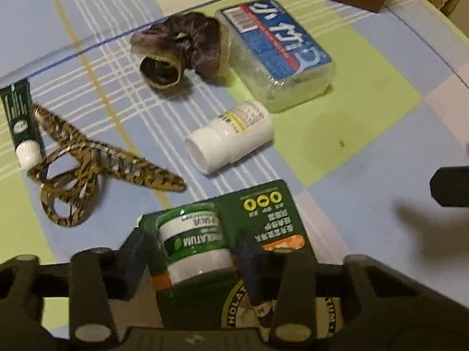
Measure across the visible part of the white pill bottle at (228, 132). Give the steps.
True size ≈ 2.8 cm
Edges: (219, 115), (242, 157)
Size in the image = √((242 − 219)² + (157 − 115)²) = 48 px
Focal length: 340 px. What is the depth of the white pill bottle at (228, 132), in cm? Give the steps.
Distance = focal length × true size ÷ size in the image = 340 × 2.8 ÷ 48 = 19.8 cm
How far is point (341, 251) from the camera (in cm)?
18.3
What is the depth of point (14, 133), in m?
0.201
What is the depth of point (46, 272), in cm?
8.8
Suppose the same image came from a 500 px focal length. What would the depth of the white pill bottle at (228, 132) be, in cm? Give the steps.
Distance = focal length × true size ÷ size in the image = 500 × 2.8 ÷ 48 = 29.2 cm
